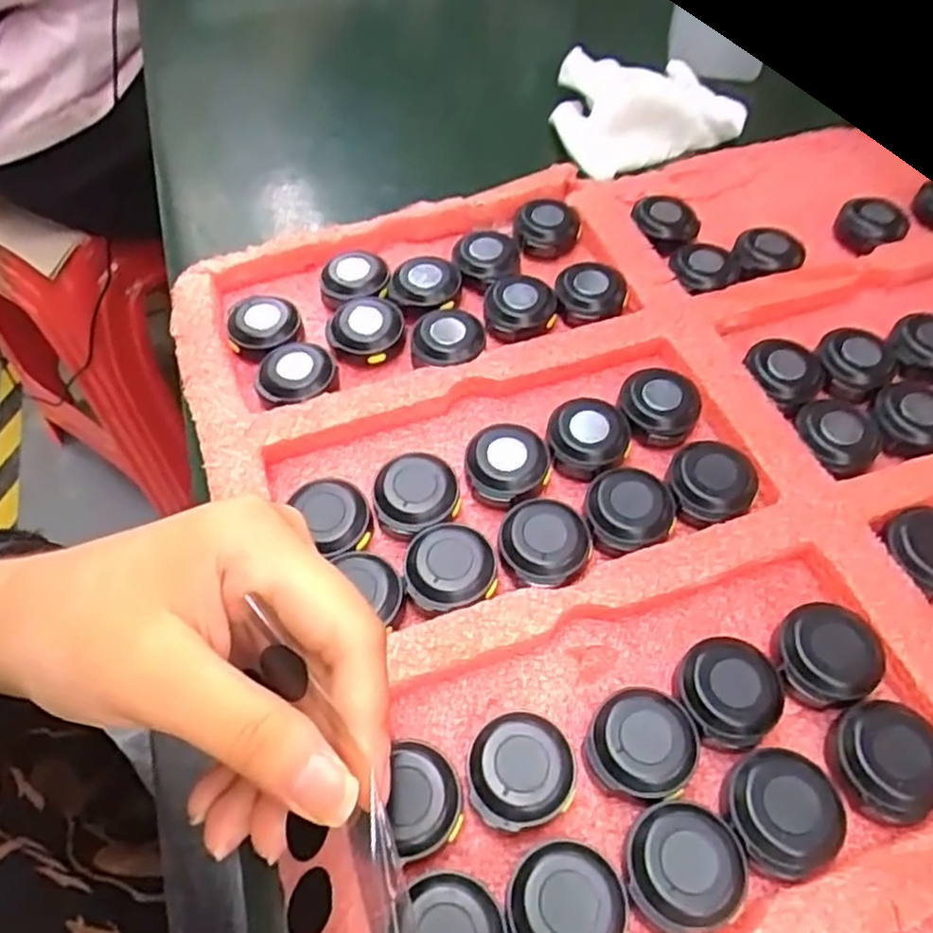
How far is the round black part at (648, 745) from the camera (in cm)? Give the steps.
Edges: (646, 688), (646, 803)
Physical span ≈ 3.2 cm
Apparent span = 803 − 688 = 115 px
Focal length ≈ 740 px
Depth = focal length × physical span / apparent span = 740 × 3.2 / 115 = 20.6 cm
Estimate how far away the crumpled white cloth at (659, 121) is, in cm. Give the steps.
Edges: (554, 109), (741, 133)
Physical span ≈ 10.1 cm
Apparent span = √((741 − 554)² + (133 − 109)²) = 189 px
Depth = focal length × physical span / apparent span = 740 × 10.1 / 189 = 39.5 cm
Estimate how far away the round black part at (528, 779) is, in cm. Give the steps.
Edges: (517, 712), (517, 832)
Physical span ≈ 3.3 cm
Apparent span = 832 − 712 = 120 px
Depth = focal length × physical span / apparent span = 740 × 3.3 / 120 = 20.4 cm
